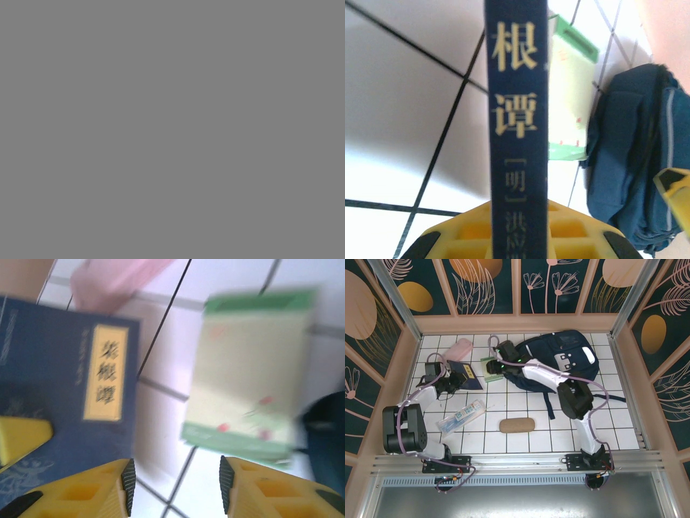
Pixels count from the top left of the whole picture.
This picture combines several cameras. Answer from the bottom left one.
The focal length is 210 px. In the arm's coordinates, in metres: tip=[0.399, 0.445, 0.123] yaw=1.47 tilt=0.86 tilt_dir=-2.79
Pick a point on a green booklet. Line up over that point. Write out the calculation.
Green booklet: at (253, 367)
Going straight down, the gripper lands at: (232, 460)
Offset right in the image ≈ 0.028 m
Offset up in the image ≈ 0.075 m
Image right, in the arm's axes = (cos(yaw), sin(yaw)) = (cos(1.47), sin(1.47)) = (0.101, 0.995)
Image up, in the arm's axes = (-sin(yaw), cos(yaw)) = (-0.995, 0.101)
Move = offset right × image right + offset up × image up = 0.028 × (0.101, 0.995) + 0.075 × (-0.995, 0.101) = (-0.072, 0.035) m
New position = tip + move = (0.399, 0.445) + (-0.072, 0.035) = (0.327, 0.480) m
Distance to move = √((-0.072)² + 0.035²) = 0.080 m
Lined up before the move (within 0.02 m)? 0.080 ≥ 0.02, so no
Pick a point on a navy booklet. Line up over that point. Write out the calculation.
Navy booklet: at (64, 393)
Going straight down, the gripper lands at: (232, 460)
Offset right in the image ≈ -0.121 m
Offset up in the image ≈ 0.058 m
Image right, in the arm's axes = (cos(yaw), sin(yaw)) = (cos(1.47), sin(1.47)) = (0.101, 0.995)
Image up, in the arm's axes = (-sin(yaw), cos(yaw)) = (-0.995, 0.101)
Move = offset right × image right + offset up × image up = -0.121 × (0.101, 0.995) + 0.058 × (-0.995, 0.101) = (-0.070, -0.115) m
New position = tip + move = (0.399, 0.445) + (-0.070, -0.115) = (0.329, 0.330) m
Distance to move = √((-0.070)² + (-0.115)²) = 0.135 m
Lined up before the move (within 0.02 m)? 0.135 ≥ 0.02, so no
